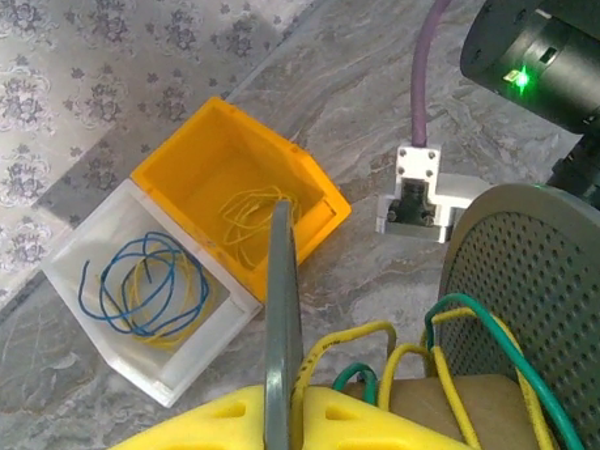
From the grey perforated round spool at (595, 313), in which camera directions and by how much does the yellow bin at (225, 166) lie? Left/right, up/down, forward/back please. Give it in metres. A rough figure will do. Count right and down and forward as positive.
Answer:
[-0.12, -0.08, +0.47]
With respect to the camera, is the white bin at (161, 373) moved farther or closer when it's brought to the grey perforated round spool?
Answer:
closer
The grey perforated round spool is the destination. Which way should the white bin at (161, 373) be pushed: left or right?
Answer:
right
